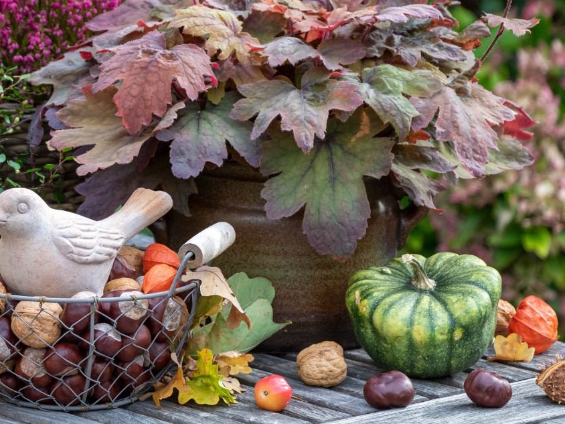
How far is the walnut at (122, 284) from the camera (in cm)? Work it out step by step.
Edge pixels: (104, 287), (140, 285)
Physical size ~ 2.9 cm
Size in the image = sqrt((140 - 104)**2 + (287 - 285)**2) = 36 px
Focal length ~ 3030 px
Depth = focal length * physical size / size in the image = 3030 * 2.9 / 36 = 244.1 cm
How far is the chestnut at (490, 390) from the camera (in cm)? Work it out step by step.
Edge pixels: (463, 388), (512, 388)
Physical size ~ 3.8 cm
Size in the image = 512 - 463 = 49 px
Depth = focal length * physical size / size in the image = 3030 * 3.8 / 49 = 235.0 cm
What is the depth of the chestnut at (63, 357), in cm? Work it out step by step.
Edge pixels: (43, 359), (82, 359)
Physical size ~ 3.1 cm
Size in the image = 82 - 43 = 39 px
Depth = focal length * physical size / size in the image = 3030 * 3.1 / 39 = 240.8 cm
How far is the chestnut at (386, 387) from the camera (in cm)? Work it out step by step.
Edge pixels: (363, 390), (414, 390)
Physical size ~ 4.1 cm
Size in the image = 414 - 363 = 51 px
Depth = focal length * physical size / size in the image = 3030 * 4.1 / 51 = 243.6 cm
